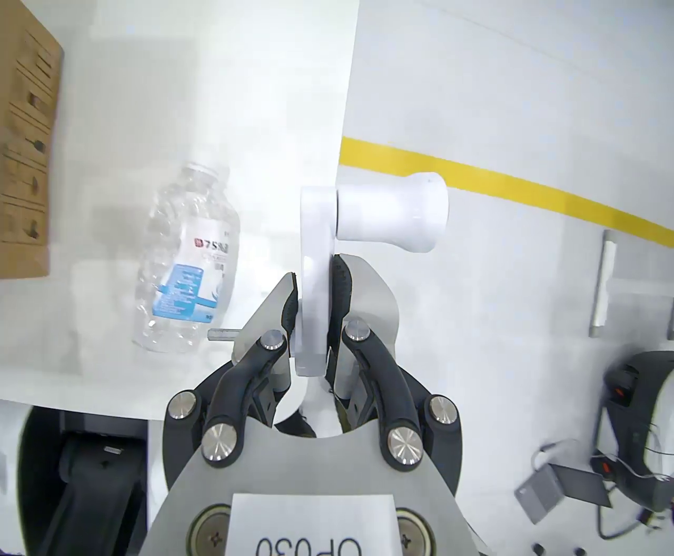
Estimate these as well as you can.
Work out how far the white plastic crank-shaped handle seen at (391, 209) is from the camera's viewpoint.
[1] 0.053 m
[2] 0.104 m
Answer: [2] 0.104 m
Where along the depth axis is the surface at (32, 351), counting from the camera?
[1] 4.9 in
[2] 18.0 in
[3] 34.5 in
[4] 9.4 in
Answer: [4] 9.4 in
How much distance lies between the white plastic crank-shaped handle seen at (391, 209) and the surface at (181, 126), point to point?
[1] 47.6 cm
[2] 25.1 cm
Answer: [2] 25.1 cm
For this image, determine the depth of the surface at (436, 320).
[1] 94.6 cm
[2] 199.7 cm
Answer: [1] 94.6 cm
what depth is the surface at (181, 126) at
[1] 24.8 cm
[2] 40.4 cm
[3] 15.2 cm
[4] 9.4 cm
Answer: [1] 24.8 cm
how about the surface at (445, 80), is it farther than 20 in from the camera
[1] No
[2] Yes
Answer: [2] Yes
